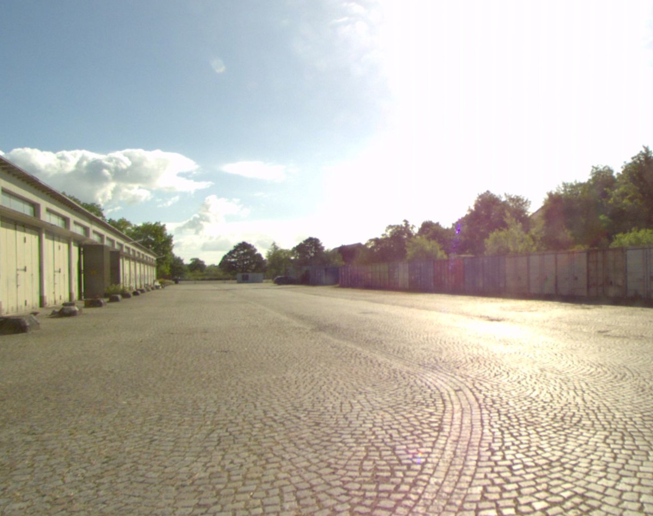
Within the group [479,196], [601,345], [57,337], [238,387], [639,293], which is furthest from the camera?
[479,196]

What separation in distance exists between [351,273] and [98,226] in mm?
28485

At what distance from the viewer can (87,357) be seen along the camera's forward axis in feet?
36.9

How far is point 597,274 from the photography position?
21633 millimetres

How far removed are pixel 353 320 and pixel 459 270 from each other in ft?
63.4

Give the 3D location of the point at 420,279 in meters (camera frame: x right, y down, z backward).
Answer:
(8.69, 1.86, -42.13)

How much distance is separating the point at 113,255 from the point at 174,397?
39.3 meters

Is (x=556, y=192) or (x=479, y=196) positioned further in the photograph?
(x=479, y=196)

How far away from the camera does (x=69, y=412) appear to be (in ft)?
21.9

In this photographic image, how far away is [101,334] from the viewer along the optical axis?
15802 millimetres

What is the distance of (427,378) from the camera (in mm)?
7825

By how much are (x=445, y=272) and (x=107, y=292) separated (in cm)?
2385

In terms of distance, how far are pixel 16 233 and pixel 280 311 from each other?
1059 centimetres

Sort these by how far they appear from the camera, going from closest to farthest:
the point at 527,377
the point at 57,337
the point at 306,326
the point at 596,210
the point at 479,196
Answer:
the point at 527,377 → the point at 57,337 → the point at 306,326 → the point at 596,210 → the point at 479,196

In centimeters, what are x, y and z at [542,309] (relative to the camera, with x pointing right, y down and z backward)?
(932, 220, -1922)

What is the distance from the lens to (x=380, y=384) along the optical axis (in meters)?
7.48

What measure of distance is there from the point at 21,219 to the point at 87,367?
15113mm

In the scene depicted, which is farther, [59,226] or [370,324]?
[59,226]

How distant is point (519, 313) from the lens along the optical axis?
1788 cm

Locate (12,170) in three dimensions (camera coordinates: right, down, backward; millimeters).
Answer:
(-10880, -3127, -21765)

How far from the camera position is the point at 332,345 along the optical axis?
40.7ft

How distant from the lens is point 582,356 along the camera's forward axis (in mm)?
8531

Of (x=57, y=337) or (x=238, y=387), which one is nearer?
(x=238, y=387)
